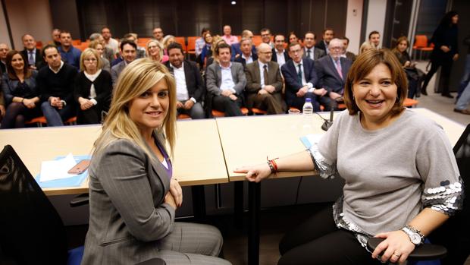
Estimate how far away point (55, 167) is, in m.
1.821
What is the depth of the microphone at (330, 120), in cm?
241.4
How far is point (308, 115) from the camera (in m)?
2.590
